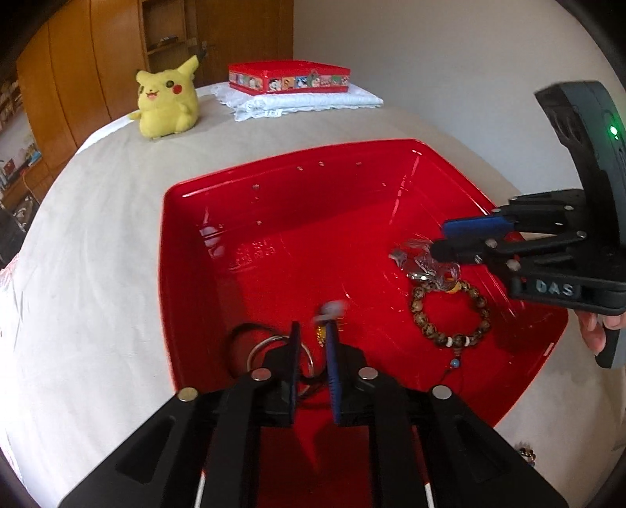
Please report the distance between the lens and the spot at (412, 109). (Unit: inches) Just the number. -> 39.5
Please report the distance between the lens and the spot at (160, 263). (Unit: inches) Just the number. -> 4.5
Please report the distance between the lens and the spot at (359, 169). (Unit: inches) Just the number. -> 8.5
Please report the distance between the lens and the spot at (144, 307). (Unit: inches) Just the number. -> 6.4
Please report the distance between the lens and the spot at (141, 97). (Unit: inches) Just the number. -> 10.1
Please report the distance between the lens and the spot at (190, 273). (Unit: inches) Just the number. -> 6.1
